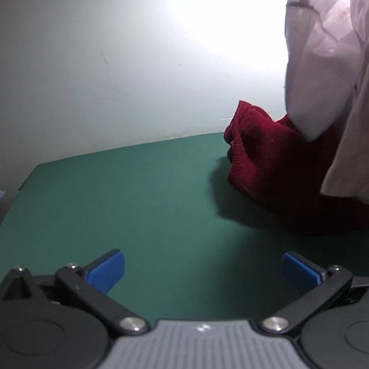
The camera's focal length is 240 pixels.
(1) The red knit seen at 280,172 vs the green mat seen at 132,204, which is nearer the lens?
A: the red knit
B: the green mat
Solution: A
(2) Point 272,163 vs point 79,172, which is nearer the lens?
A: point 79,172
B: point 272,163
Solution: B
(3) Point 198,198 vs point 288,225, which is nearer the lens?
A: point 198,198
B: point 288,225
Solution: B
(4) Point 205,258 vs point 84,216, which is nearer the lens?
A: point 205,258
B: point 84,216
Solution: A
